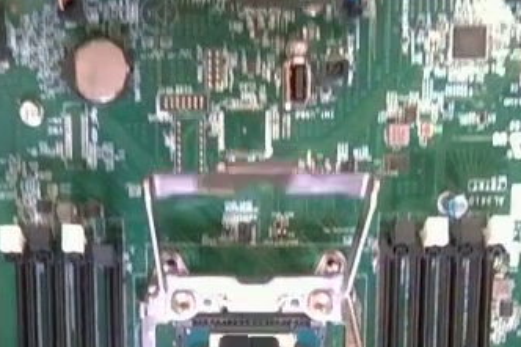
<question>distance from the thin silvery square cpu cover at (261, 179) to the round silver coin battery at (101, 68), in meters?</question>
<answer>0.064 m</answer>
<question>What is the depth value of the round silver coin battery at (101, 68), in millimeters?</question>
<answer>202 mm</answer>
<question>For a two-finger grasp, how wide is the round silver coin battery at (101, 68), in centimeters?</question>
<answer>1.8 cm</answer>
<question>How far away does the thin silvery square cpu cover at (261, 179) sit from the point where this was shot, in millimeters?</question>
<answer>208 mm</answer>
